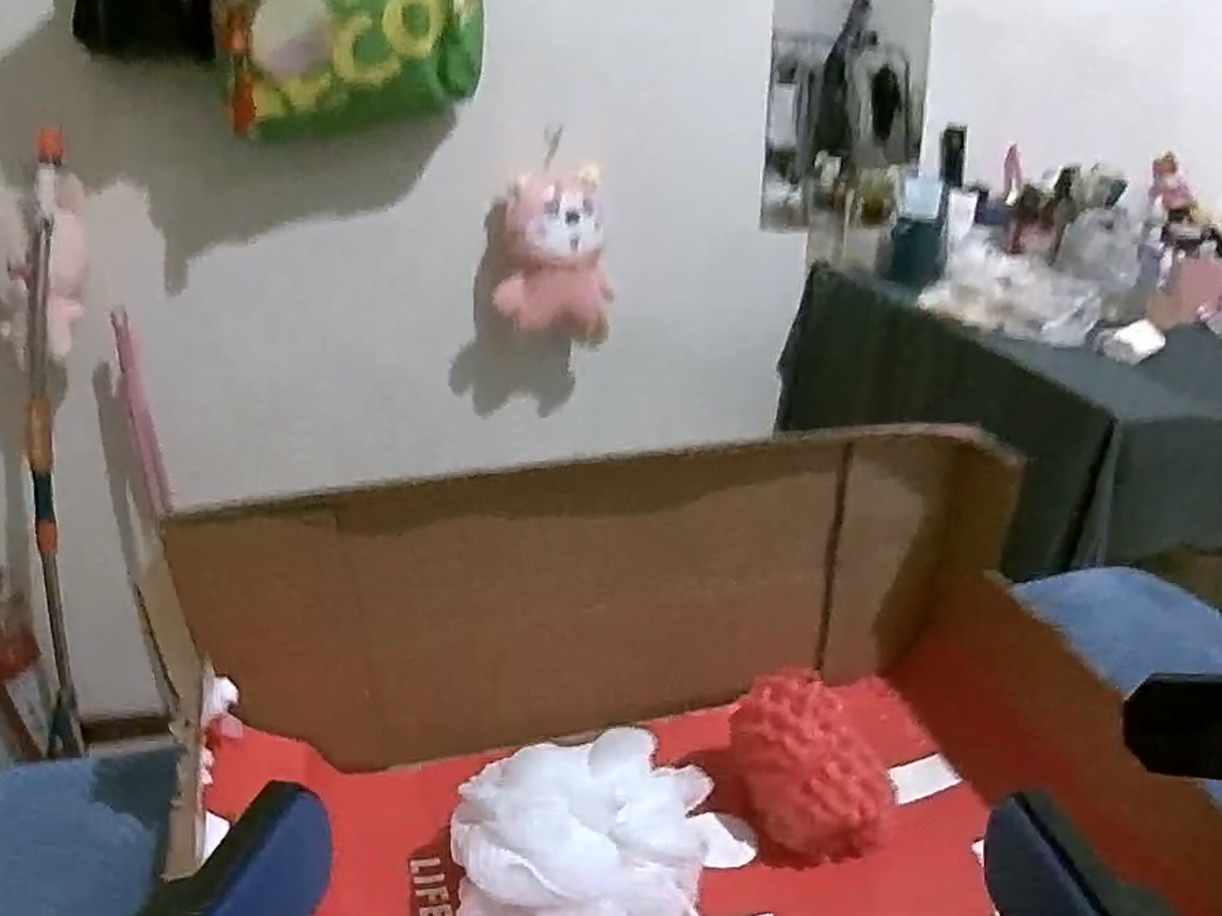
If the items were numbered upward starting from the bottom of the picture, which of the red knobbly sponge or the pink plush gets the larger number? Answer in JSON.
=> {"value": "the pink plush"}
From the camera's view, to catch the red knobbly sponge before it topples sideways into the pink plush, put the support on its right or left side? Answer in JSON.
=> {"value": "left"}
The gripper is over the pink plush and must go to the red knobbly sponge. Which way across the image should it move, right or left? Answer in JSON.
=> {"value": "right"}
